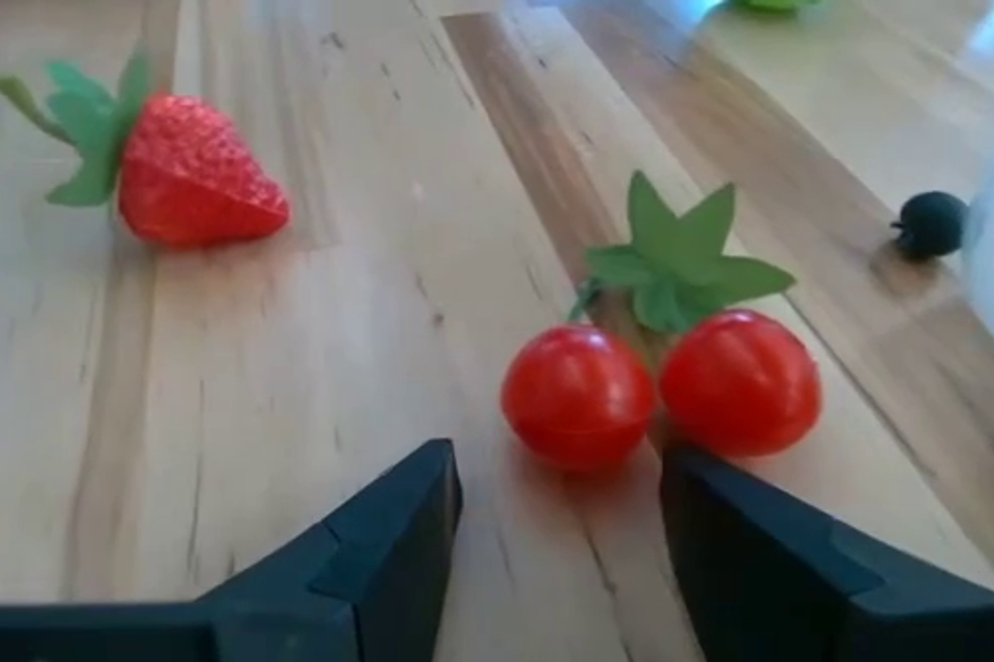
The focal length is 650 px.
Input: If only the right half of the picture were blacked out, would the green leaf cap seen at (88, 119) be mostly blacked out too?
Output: No.
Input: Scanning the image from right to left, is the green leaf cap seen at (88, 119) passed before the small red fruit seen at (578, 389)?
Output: No.
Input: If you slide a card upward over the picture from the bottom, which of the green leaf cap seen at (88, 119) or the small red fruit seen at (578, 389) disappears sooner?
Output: The small red fruit.
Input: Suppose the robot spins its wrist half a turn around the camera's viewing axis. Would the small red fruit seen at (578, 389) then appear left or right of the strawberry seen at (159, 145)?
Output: Left.
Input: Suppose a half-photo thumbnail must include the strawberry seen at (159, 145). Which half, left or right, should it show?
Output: Left.
